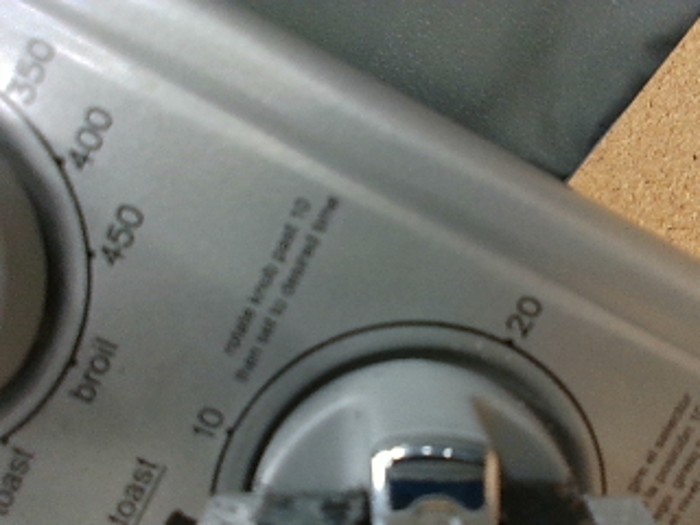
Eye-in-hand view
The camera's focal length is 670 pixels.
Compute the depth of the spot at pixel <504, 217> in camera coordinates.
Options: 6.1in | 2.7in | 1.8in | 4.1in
2.7in
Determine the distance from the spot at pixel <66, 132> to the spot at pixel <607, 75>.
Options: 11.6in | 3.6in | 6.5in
11.6in
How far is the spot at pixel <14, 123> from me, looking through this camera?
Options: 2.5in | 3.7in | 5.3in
2.5in
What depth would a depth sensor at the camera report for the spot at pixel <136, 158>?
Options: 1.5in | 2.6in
2.6in
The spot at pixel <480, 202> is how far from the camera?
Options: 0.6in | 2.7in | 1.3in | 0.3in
2.7in
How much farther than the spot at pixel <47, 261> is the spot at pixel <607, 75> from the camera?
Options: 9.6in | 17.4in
9.6in
